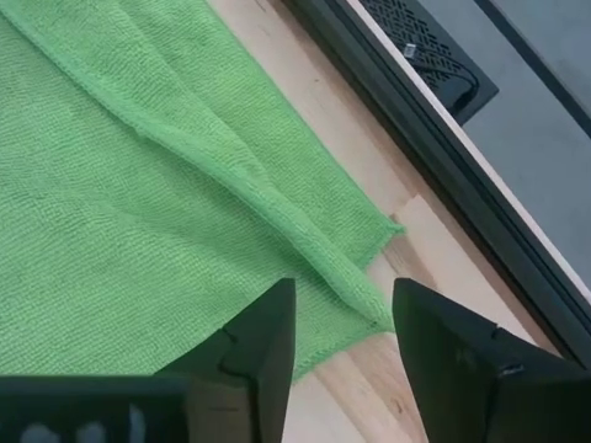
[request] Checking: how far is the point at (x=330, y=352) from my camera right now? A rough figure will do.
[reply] ~18cm
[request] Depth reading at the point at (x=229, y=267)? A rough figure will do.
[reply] ~19cm
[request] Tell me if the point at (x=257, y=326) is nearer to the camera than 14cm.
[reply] yes
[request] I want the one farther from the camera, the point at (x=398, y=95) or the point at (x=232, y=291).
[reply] the point at (x=398, y=95)
